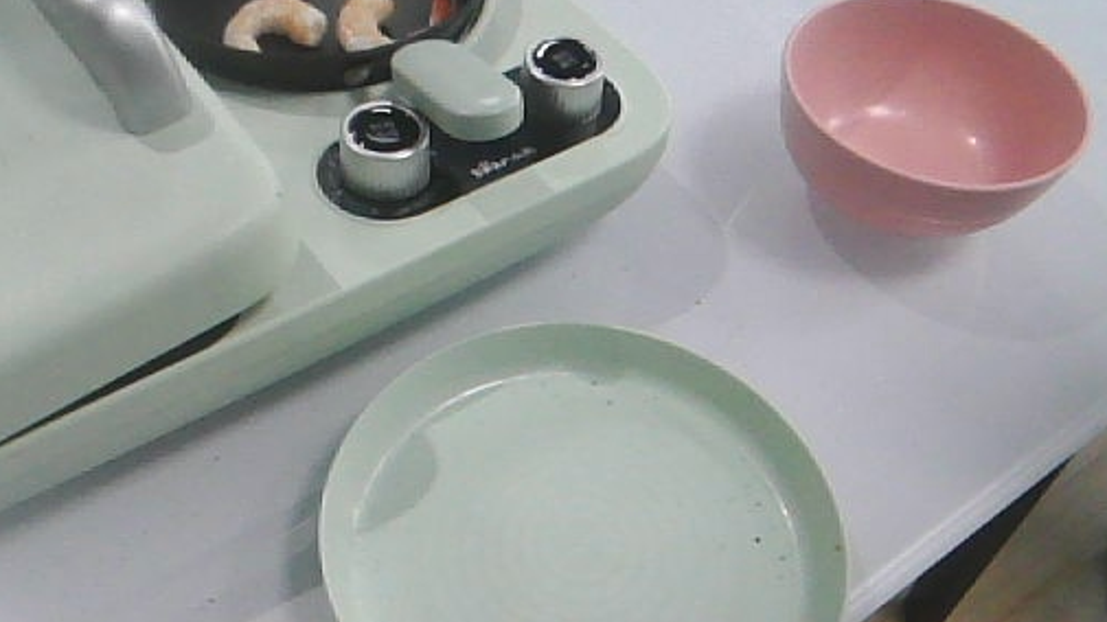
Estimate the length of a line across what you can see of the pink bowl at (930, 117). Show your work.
Real size ~ 13.6 cm
Opposite edges: (783, 114), (1088, 114)
Size in the image = 1088 - 783 = 305 px
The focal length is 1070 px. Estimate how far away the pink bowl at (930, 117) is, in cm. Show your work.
Depth = focal length * real size / size in the image = 1070 * 13.6 / 305 = 47.7 cm
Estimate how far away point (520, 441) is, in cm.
41.4
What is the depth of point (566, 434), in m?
0.418
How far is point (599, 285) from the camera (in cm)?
47.1
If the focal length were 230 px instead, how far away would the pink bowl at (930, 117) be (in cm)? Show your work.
Depth = focal length * real size / size in the image = 230 * 13.6 / 305 = 10.3 cm
